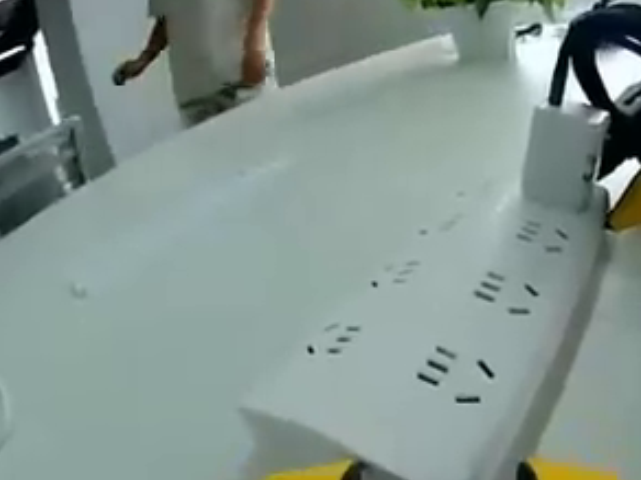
depth of pixel (437, 373): 14.4 cm
pixel (565, 430) distance from lens: 13.7 cm
closer to camera (pixel (571, 288) vs pixel (336, 213)): pixel (571, 288)
estimated depth of pixel (231, 136): 77.7 cm
viewer distance to pixel (470, 31): 85.4 cm
pixel (231, 136)–pixel (470, 31) distance: 52.5 cm
pixel (576, 353) depth (from camera): 16.6 cm
